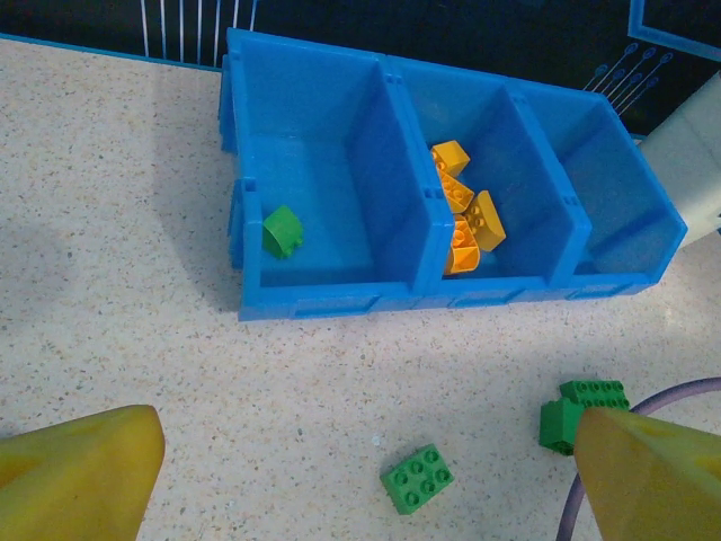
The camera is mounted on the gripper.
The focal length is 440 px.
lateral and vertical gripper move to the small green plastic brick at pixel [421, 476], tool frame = Right by 1.7 inches; down by 8.8 inches
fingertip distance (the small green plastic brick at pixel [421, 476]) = 11.1 inches
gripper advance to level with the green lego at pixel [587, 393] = 10.4 inches
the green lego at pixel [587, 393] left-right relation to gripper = Right
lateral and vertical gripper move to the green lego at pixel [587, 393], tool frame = Right by 8.6 inches; down by 9.1 inches
